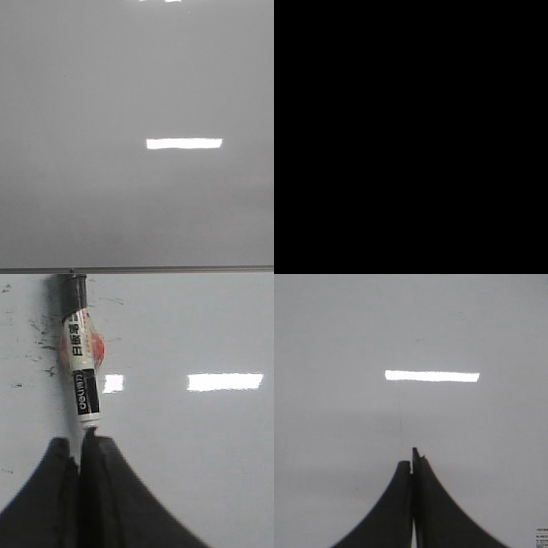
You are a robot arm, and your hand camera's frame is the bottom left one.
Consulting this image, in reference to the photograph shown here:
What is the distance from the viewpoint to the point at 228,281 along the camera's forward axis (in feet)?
1.109

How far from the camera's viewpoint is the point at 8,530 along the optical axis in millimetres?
78

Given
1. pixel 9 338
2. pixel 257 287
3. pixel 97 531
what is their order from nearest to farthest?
pixel 97 531 < pixel 9 338 < pixel 257 287

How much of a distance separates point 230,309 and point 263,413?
0.074 m

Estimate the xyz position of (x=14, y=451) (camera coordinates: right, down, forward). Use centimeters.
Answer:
(-8.2, 2.7, 31.8)

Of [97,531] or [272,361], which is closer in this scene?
[97,531]

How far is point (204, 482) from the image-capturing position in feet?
1.097

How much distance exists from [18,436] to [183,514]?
121mm

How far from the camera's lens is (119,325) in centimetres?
32.8

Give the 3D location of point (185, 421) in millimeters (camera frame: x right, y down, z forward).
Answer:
(32, 7, 333)

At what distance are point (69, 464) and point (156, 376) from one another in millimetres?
222

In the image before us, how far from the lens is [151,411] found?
1.084 feet

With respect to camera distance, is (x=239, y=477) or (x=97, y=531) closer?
(x=97, y=531)

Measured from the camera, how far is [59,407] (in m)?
0.322

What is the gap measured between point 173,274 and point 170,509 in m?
0.159

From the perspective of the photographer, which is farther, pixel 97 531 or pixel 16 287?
pixel 16 287

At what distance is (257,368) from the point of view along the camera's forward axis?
1.115 feet

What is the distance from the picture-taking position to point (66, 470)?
0.354 feet

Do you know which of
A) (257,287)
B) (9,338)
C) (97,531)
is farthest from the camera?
(257,287)

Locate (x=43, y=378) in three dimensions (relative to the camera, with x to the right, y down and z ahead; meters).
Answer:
(-0.063, -0.022, 0.321)

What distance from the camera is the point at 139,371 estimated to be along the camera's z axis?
0.330 meters

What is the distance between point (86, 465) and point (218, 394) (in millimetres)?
232

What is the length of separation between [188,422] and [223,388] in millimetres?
33
